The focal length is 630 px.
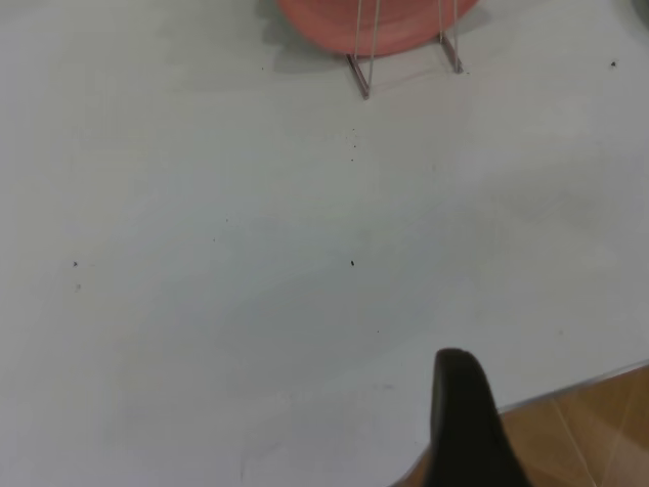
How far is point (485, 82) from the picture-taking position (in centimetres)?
54.2

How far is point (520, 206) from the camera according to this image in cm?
48.3

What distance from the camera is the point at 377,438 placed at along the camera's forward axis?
413mm

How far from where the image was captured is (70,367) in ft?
1.50

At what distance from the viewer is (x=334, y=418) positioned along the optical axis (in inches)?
16.57

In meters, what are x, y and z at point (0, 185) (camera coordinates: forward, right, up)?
(0.537, -0.272, 0.049)

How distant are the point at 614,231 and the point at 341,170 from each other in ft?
0.70

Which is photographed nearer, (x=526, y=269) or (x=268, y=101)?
(x=526, y=269)

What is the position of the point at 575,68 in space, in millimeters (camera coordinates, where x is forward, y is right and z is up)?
(540, 215, 150)

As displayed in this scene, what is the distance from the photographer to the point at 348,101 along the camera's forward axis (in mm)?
546

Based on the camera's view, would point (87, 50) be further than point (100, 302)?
Yes

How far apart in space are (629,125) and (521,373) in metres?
0.23

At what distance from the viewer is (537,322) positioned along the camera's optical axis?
43.9 centimetres

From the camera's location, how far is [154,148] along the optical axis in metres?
0.54

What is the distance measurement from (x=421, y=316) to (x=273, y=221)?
13.9 cm

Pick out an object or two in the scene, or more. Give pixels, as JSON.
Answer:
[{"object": "wooden floor", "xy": [591, 429]}]

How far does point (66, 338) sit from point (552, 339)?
0.35 m
